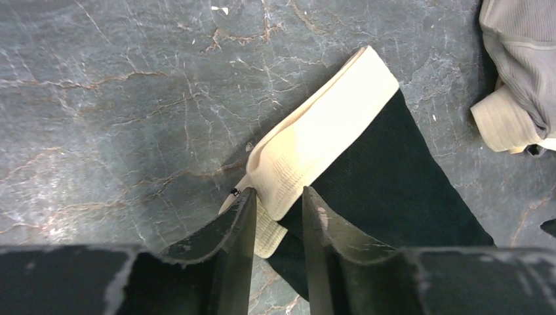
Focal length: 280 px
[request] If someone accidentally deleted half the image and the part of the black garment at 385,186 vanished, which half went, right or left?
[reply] right
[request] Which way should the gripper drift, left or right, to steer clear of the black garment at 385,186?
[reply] left
